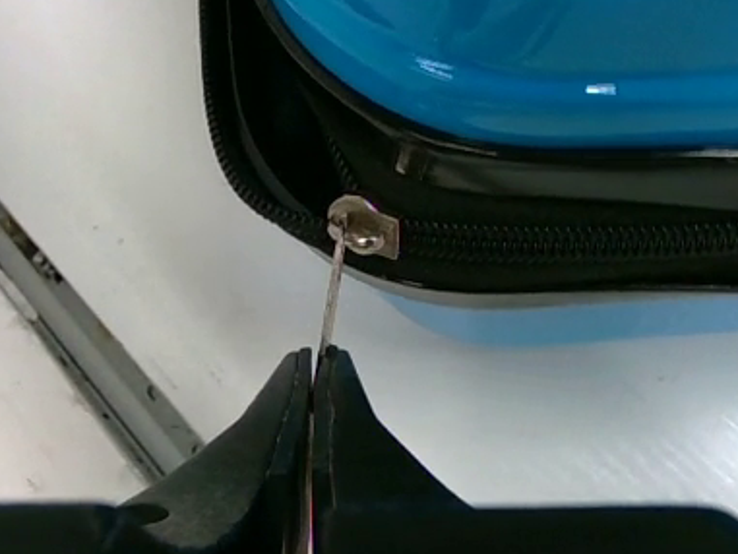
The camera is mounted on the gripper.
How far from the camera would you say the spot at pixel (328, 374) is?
128 mm
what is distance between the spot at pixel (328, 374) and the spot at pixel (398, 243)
30 mm
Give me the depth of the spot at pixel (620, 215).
148 mm
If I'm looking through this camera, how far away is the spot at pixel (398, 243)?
144 mm
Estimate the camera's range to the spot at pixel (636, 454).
246 mm
